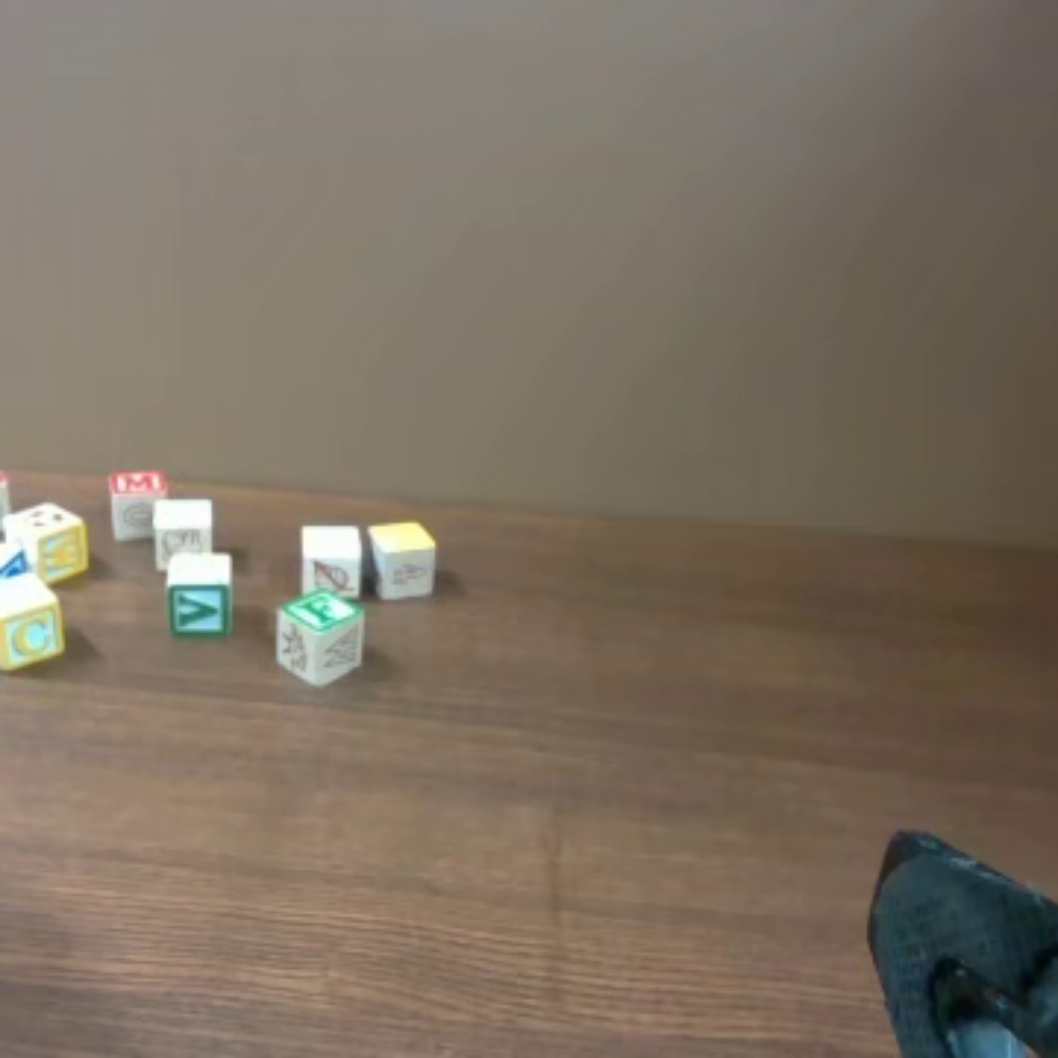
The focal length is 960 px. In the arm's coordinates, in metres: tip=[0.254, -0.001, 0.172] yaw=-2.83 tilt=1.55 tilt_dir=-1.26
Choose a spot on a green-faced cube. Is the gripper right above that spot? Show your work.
Green-faced cube: at (198, 571)
Where the gripper would land: below the image
Gap right in the image ≈ -0.095 m
Gap up in the image ≈ 0.345 m
Image right, in the arm's axes = (cos(yaw), sin(yaw)) = (cos(-2.83), sin(-2.83)) = (-0.952, -0.307)
Image up, in the arm's axes = (-sin(yaw), cos(yaw)) = (0.307, -0.952)
Move = gap right × image right + gap up × image up = -0.095 × (-0.952, -0.307) + 0.345 × (0.307, -0.952) = (0.196, -0.299) m
Goal = tip + move = (0.254, -0.001) + (0.196, -0.299) = (0.450, -0.300) m
Distance to move = √(0.196² + (-0.299)²) = 0.358 m
Lined up (within 0.02 m)? 0.358 ≥ 0.02, so no
